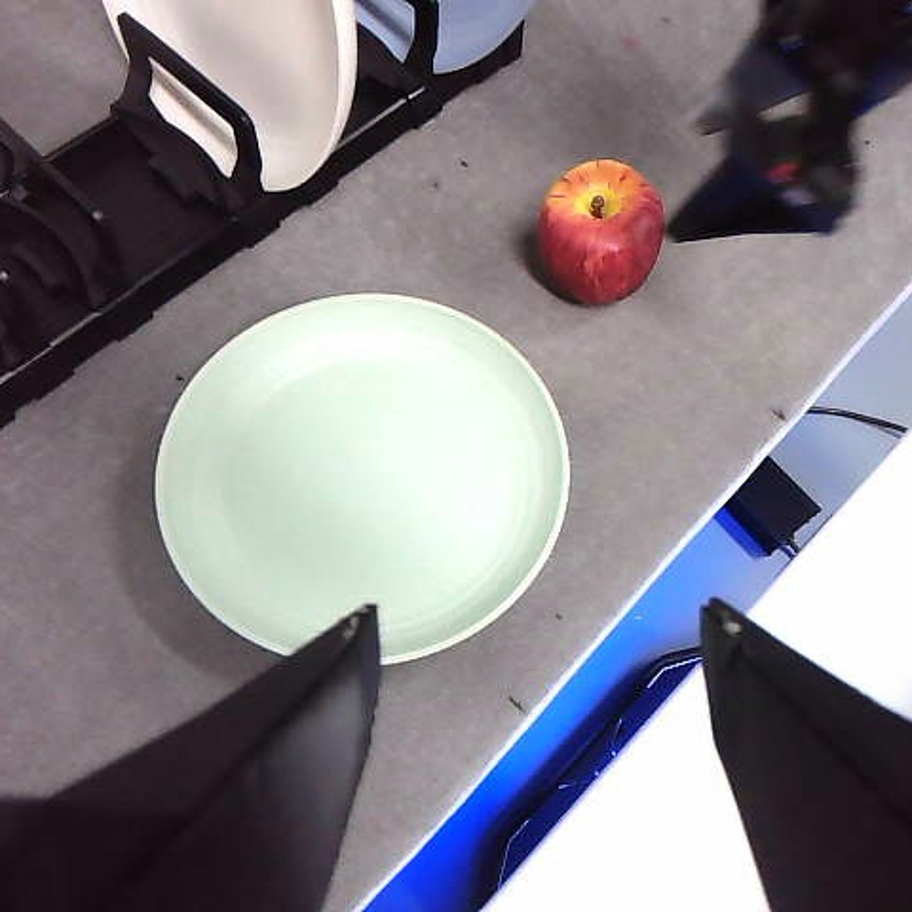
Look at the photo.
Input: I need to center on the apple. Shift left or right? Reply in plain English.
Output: Right, as far as I can tell.
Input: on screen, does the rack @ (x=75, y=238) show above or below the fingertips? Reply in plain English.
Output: The rack @ (x=75, y=238) appears above the fingertips in the picture.
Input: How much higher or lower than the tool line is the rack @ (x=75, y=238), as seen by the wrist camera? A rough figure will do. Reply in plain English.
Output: Moving 0.02 m up aligns it.
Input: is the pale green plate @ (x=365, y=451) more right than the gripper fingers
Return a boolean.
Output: False
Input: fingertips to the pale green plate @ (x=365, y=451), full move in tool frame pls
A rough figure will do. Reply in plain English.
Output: Go 0.09 m left, 0.08 m down and 0.31 m forward.
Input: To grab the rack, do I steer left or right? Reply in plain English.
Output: Left, judging by the image.
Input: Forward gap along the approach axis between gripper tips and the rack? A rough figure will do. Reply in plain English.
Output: Something like 0.36 m.
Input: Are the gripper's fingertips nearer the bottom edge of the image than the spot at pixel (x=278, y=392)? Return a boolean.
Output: True.
